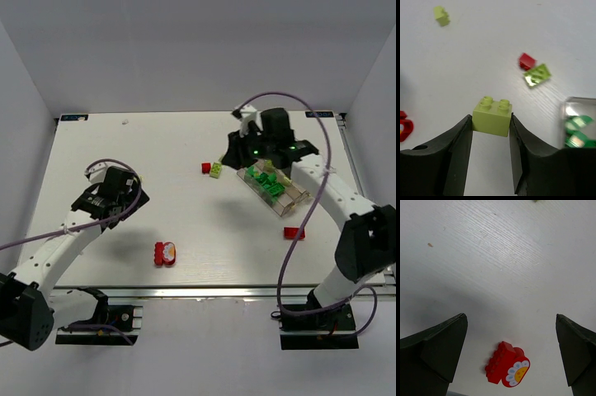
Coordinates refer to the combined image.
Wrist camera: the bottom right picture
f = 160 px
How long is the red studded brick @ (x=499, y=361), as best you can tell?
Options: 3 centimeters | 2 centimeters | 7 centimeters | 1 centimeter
7 centimeters
